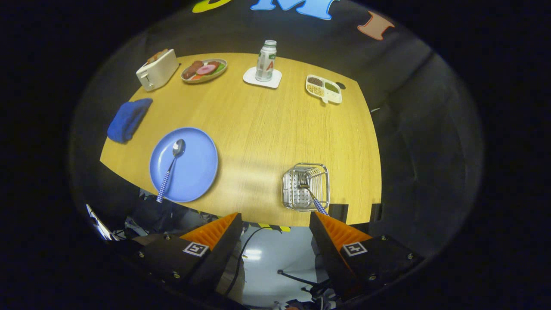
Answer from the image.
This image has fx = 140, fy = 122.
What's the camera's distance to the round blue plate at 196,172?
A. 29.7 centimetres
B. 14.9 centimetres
A
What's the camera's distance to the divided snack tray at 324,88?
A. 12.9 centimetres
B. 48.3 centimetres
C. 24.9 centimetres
B
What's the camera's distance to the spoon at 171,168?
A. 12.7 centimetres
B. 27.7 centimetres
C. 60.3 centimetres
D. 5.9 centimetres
B
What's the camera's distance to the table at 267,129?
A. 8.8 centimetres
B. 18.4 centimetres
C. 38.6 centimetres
C
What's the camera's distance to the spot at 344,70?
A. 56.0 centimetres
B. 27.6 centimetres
A
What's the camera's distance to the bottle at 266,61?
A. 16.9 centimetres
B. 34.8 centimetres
B
